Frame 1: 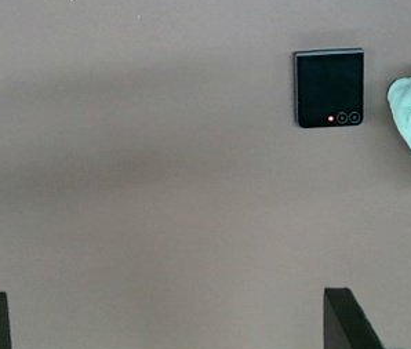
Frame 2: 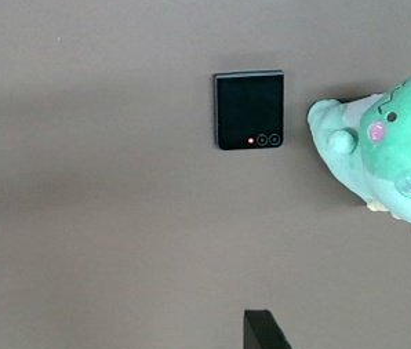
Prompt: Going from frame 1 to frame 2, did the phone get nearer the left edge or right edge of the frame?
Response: left edge

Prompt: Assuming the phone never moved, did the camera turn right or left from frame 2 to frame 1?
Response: left

